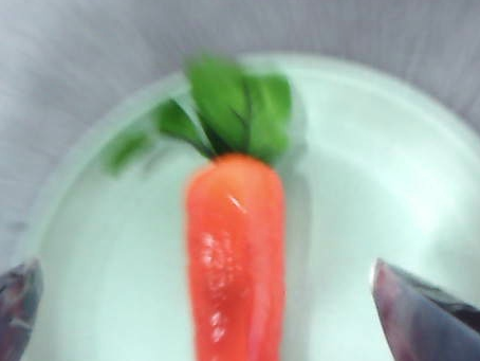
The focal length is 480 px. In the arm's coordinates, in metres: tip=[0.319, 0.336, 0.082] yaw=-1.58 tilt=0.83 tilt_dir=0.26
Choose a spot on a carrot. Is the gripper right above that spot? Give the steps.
Carrot: pixel (233, 265)
Spot straight below the gripper: (237, 295)
Offset right in the picture ≈ -0.001 m
Offset up in the picture ≈ 0.010 m
Picture right, in the arm's axes = (cos(yaw), sin(yaw)) = (cos(-1.58), sin(-1.58)) = (-0.009, -1.000)
Picture up, in the arm's axes = (-sin(yaw), cos(yaw)) = (1.000, -0.009)
Move = offset right × picture right + offset up × picture up = -0.001 × (-0.009, -1.000) + 0.010 × (1.000, -0.009) = (0.010, 0.001) m
Target = tip + move = (0.319, 0.336) + (0.010, 0.001) = (0.329, 0.337) m
Length of the move = √(0.010² + 0.001²) = 0.010 m
Lined up (within 0.02 m)? 0.010 < 0.02, so yes
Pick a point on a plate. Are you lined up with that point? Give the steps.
Plate: pixel (393, 202)
Spot straight below the gripper: (237, 295)
Offset right in the picture ≈ 0.059 m
Offset up in the picture ≈ 0.039 m
Picture right, in the arm's axes = (cos(yaw), sin(yaw)) = (cos(-1.58), sin(-1.58)) = (-0.009, -1.000)
Picture up, in the arm's axes = (-sin(yaw), cos(yaw)) = (1.000, -0.009)
Move = offset right × picture right + offset up × picture up = 0.059 × (-0.009, -1.000) + 0.039 × (1.000, -0.009) = (0.038, -0.059) m
Target = tip + move = (0.319, 0.336) + (0.038, -0.059) = (0.357, 0.277) m
Length of the move = √(0.038² + (-0.059)²) = 0.070 m
Lined up (within 0.02 m)? 0.070 ≥ 0.02, so no
